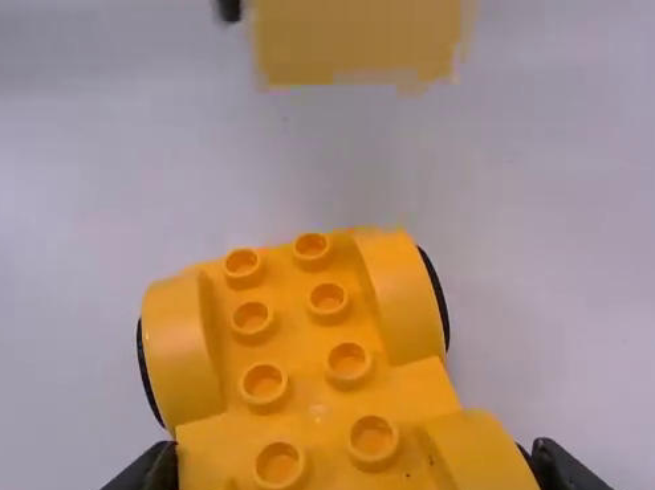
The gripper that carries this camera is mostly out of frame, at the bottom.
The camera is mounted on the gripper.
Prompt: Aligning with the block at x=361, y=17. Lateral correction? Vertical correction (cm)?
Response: right: 0.0, up: 7.4

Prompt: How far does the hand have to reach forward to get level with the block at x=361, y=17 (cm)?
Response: 1.7

